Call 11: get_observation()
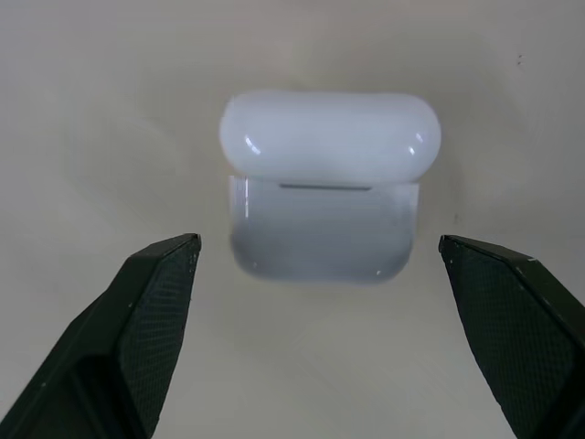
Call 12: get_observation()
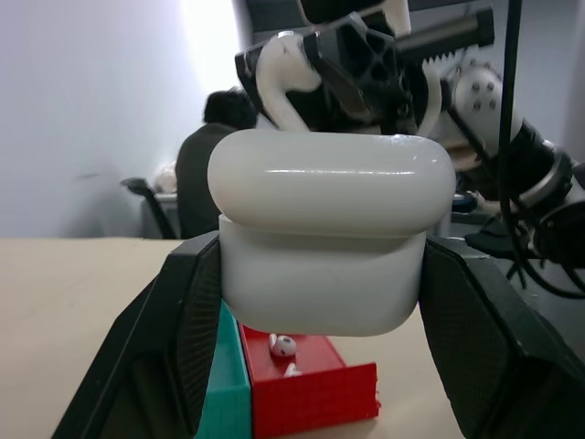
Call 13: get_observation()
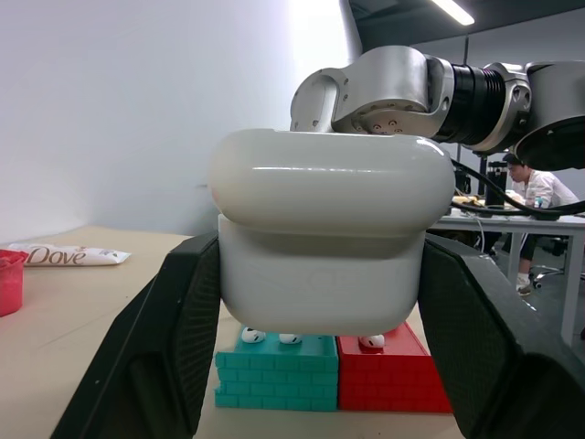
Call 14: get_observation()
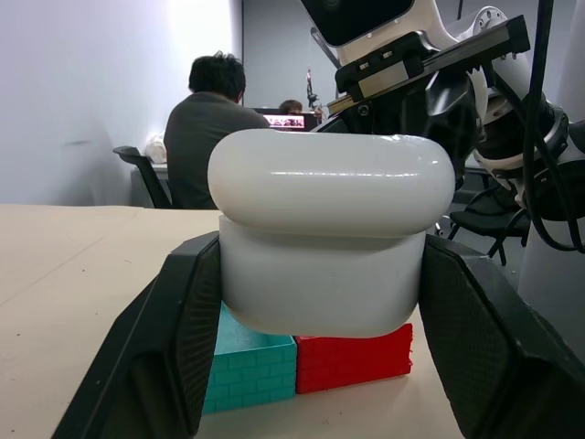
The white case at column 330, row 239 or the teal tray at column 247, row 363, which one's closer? white case
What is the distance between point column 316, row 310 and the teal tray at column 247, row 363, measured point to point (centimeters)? 11.0
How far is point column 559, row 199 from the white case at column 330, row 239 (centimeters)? 27.4
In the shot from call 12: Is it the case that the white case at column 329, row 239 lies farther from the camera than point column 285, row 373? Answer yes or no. no
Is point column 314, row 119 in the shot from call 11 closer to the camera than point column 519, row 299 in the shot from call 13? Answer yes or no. no
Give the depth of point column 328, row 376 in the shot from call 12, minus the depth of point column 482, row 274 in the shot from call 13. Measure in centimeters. 14.2
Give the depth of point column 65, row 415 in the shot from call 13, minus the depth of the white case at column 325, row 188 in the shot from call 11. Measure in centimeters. -4.1
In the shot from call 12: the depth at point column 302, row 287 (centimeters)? 8.5
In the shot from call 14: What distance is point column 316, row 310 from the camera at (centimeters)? 8.6
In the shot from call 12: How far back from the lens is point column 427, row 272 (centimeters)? 8.7
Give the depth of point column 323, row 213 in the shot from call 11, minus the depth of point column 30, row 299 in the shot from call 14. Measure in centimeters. -21.7
